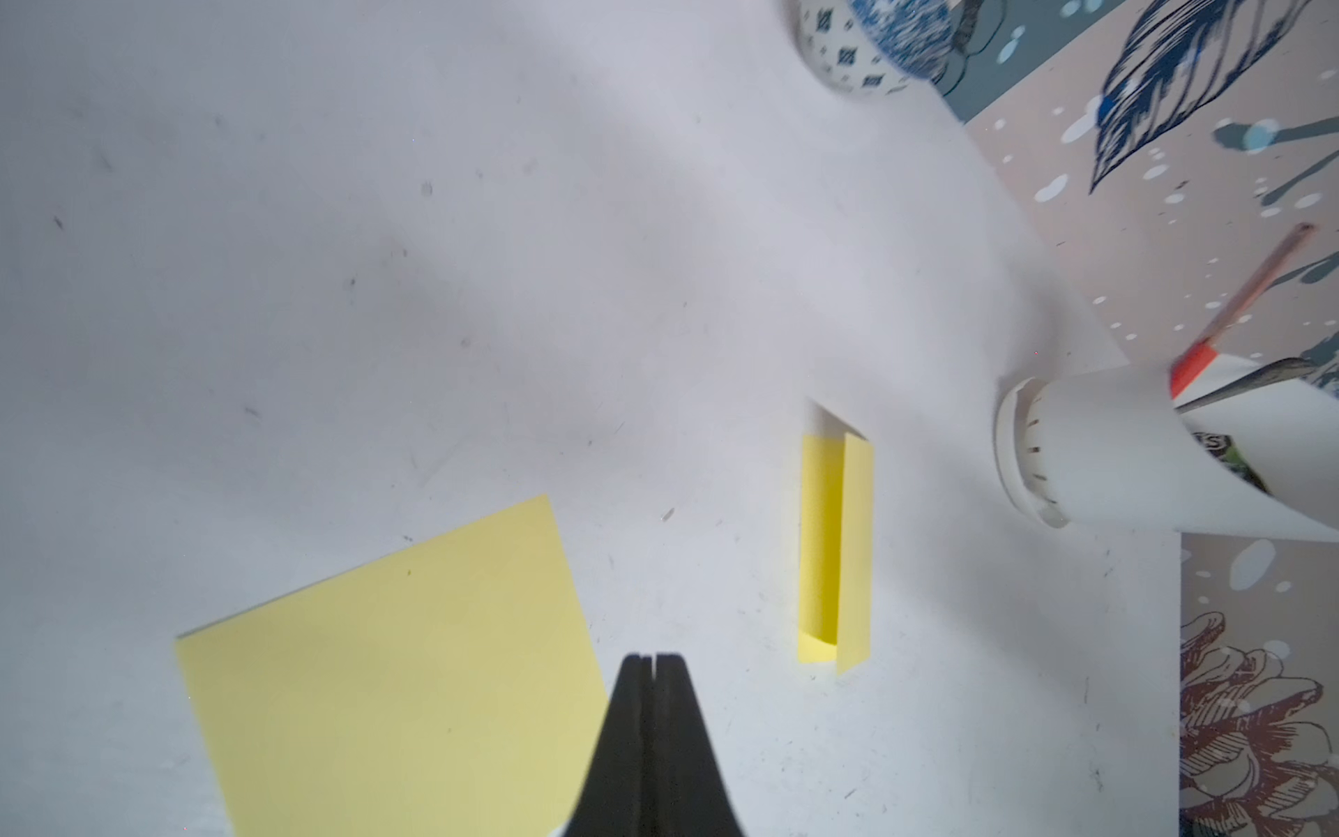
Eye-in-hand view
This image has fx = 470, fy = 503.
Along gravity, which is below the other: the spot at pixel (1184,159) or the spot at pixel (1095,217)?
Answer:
The spot at pixel (1095,217).
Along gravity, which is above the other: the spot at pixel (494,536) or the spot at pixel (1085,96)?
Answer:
The spot at pixel (1085,96).
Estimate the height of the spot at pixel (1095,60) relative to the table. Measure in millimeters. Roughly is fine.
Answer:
82 mm.
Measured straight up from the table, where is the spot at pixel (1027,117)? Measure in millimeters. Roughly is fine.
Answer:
31 mm.
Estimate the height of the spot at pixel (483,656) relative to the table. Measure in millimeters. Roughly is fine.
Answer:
0 mm.
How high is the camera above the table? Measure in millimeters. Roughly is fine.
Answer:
200 mm.
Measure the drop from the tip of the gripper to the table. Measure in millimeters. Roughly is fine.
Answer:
112 mm.
